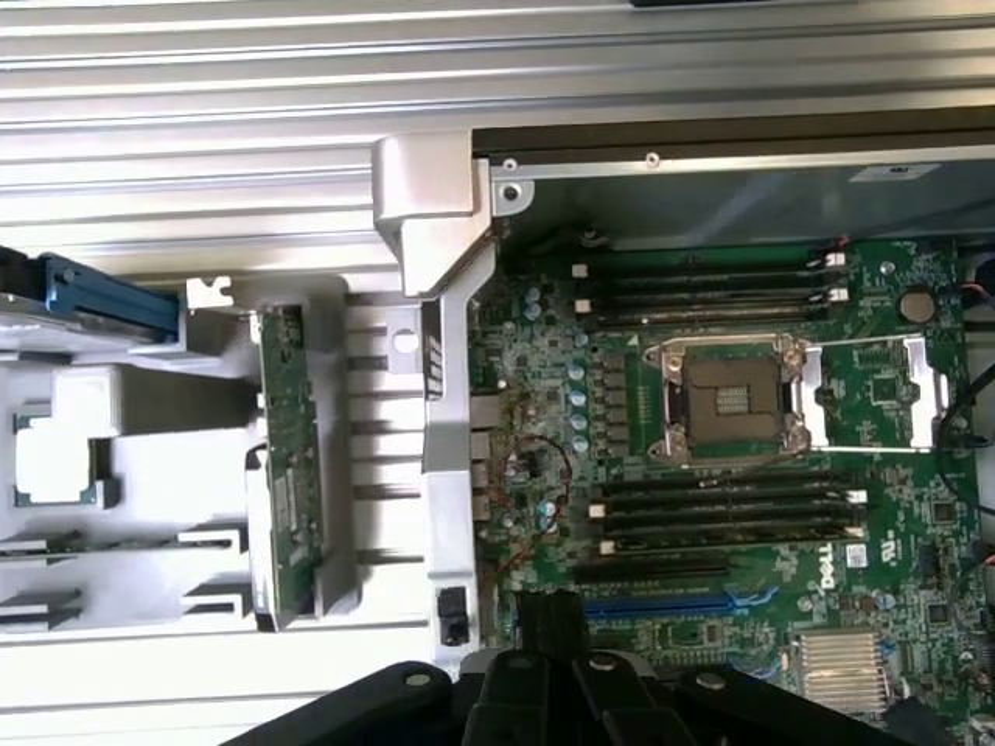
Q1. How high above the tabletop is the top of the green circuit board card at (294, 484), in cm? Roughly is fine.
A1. It reaches 8cm.

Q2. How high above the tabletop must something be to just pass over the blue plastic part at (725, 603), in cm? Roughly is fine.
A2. Its top is 3cm up.

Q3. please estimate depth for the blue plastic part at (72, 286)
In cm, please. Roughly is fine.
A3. Looks like 26cm.

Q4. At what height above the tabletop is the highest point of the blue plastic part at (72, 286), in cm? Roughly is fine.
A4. It reaches 14cm.

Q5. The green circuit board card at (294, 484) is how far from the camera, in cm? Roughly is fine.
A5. That's 32cm.

